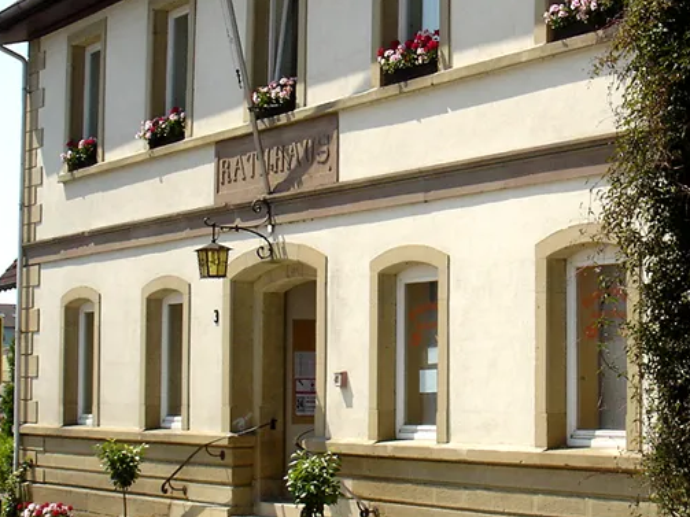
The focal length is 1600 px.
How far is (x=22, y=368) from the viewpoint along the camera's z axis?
21429 mm

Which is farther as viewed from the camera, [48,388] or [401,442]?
[48,388]

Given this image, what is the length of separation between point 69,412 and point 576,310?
33.4 ft

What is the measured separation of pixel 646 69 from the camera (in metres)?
10.2

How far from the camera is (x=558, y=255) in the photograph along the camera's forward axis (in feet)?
38.8

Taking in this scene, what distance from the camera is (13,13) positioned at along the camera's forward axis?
21.1 metres

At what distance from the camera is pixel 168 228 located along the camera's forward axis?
57.8 feet

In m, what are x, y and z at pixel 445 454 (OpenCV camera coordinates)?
(0.81, 1.58, 12.89)

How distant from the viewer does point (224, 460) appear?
16.2 metres

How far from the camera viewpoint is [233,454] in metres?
16.1

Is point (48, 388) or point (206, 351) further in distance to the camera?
point (48, 388)

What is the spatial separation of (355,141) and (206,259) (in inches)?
88.8

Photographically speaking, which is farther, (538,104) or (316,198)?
(316,198)

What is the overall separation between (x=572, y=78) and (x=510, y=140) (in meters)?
0.86

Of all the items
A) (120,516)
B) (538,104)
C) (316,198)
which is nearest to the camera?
(538,104)

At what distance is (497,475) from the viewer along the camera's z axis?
12324mm

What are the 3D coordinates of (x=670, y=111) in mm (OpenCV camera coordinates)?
(2067, -935, 10044)

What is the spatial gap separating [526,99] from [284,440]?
221 inches

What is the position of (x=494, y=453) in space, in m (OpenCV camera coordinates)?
(1.15, 1.50, 12.32)

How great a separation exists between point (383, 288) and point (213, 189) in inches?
132

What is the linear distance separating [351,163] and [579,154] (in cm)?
329

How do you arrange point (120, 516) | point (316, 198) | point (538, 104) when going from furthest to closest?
1. point (120, 516)
2. point (316, 198)
3. point (538, 104)

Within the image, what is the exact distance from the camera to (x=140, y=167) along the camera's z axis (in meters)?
18.3
